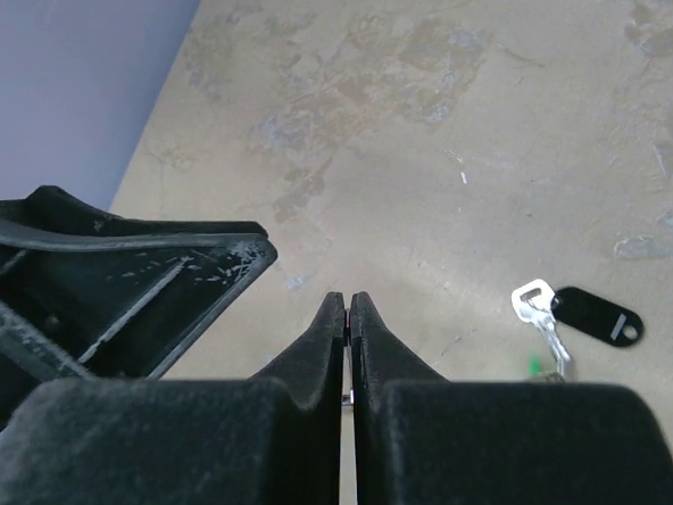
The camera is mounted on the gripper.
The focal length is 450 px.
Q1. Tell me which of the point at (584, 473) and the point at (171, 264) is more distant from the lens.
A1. the point at (171, 264)

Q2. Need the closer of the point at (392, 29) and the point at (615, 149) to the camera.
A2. the point at (615, 149)

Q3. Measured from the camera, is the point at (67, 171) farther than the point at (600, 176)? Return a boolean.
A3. true

